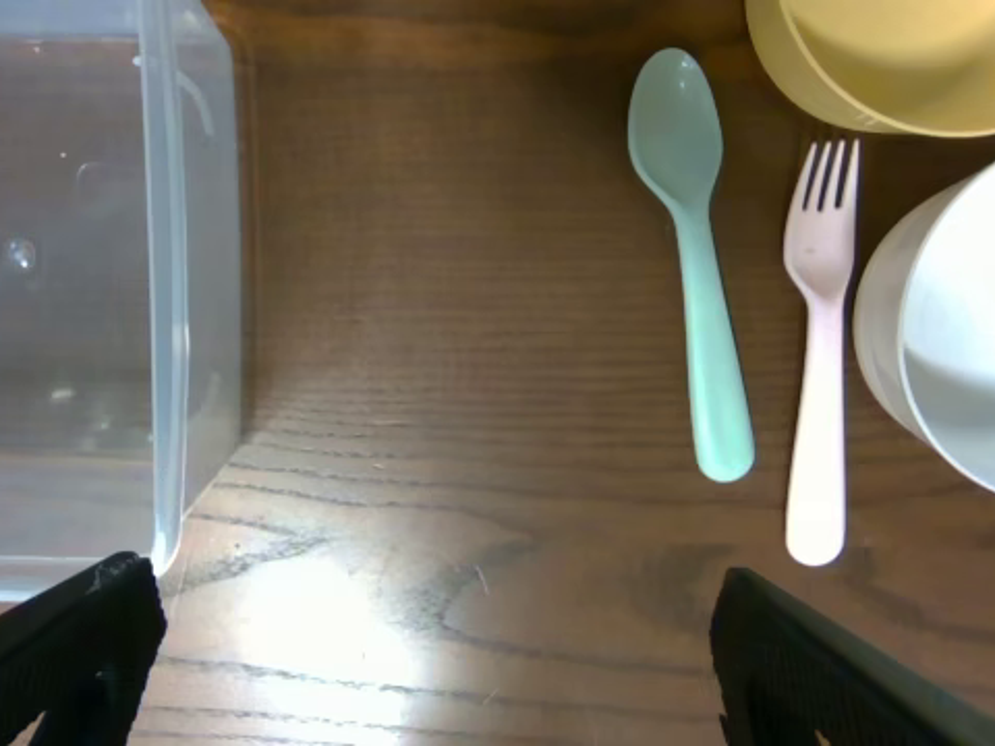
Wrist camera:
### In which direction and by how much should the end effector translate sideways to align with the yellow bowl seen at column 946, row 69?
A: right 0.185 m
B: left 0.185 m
A

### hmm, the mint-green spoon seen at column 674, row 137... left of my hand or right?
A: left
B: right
B

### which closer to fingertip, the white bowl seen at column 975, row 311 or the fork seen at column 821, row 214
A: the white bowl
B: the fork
B

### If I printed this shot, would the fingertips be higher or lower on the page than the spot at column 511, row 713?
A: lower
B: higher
B

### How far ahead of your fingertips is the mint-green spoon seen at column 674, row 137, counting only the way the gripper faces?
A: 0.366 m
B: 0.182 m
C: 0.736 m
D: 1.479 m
B

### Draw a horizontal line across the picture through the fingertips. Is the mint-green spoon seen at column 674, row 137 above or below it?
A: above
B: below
A

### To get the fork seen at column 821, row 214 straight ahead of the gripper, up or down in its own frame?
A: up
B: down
A

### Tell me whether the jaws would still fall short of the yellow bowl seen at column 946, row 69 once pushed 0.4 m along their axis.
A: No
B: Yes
A

